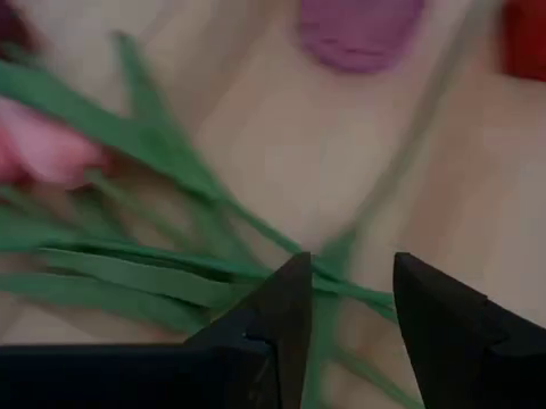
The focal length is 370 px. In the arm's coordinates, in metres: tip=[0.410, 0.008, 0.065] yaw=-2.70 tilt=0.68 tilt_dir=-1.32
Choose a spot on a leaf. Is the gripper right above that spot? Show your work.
Leaf: at (81, 291)
Going straight down, the gripper lands at: (324, 291)
Gap right in the image ~ -0.101 m
Gap up in the image ~ -0.002 m
Image right, in the arm's axes = (cos(yaw), sin(yaw)) = (cos(-2.70), sin(-2.70)) = (-0.904, -0.427)
Image up, in the arm's axes = (-sin(yaw), cos(yaw)) = (0.427, -0.904)
Move = gap right * image right + gap up * image up = -0.101 * (-0.904, -0.427) + (-0.002) * (0.427, -0.904) = (0.090, 0.045) m
New position = tip + move = (0.410, 0.008) + (0.090, 0.045) = (0.500, 0.053) m
Distance to move = sqrt(0.090**2 + 0.045**2) = 0.101 m
Lined up (within 0.02 m)? 0.101 >= 0.02, so no
